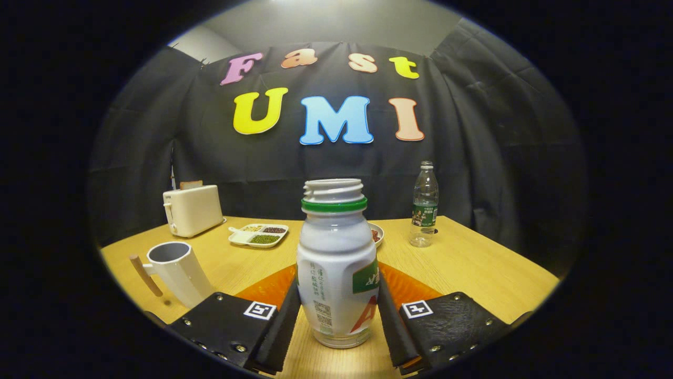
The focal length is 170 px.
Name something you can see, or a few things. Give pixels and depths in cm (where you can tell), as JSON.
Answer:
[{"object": "clear water bottle", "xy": [424, 207]}, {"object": "white juice bottle", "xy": [336, 252], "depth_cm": 9.0}, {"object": "white toaster", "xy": [192, 209], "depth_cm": 39.7}, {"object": "orange coaster", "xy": [268, 289], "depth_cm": 9.2}, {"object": "small dish", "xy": [376, 234]}, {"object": "wooden table", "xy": [473, 269], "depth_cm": 23.0}]

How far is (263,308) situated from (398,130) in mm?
864

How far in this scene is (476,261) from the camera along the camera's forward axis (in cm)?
25.4

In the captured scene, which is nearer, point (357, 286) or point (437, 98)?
point (357, 286)

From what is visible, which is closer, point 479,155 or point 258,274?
point 258,274

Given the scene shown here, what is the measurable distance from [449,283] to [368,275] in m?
0.23

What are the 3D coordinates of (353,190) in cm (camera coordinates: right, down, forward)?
(0.7, -0.4, 9.5)

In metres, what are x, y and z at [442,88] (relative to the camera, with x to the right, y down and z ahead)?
(0.595, -0.724, 0.673)

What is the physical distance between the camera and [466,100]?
0.63 metres

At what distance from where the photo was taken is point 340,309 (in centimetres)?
9.0

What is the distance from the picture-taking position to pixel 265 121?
728mm

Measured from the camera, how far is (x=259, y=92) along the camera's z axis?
71.1 cm

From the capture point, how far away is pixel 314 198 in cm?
9.7

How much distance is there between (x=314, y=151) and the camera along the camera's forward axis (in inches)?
29.38

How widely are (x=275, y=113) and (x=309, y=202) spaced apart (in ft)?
2.77

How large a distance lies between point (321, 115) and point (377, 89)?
34.3 cm

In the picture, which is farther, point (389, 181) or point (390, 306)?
point (389, 181)

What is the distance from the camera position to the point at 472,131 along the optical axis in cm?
63.8
